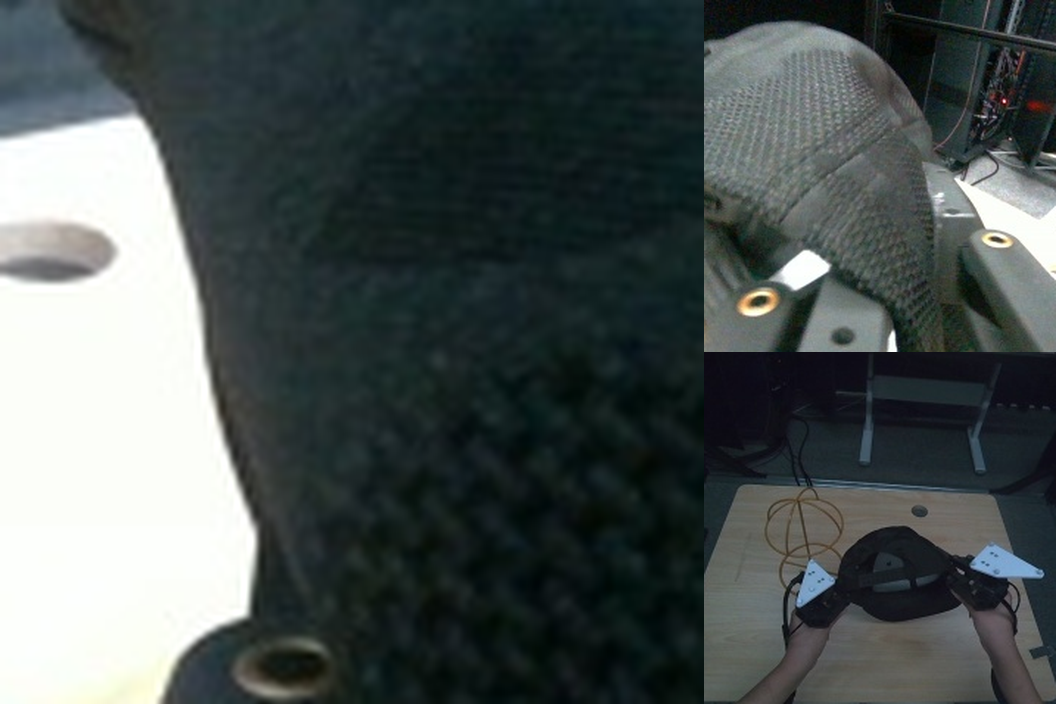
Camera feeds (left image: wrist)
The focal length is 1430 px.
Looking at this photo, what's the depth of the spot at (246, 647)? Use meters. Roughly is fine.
0.08 meters from the camera.
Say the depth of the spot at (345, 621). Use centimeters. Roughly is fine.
Around 7 centimeters.
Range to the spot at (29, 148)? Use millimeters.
It's roughly 573 millimeters from the lens.
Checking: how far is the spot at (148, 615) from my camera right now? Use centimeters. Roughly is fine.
The spot at (148, 615) sits about 35 centimeters away.
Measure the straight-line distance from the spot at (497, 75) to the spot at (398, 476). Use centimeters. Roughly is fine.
Roughly 2 centimeters.
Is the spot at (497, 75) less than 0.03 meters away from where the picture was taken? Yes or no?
no
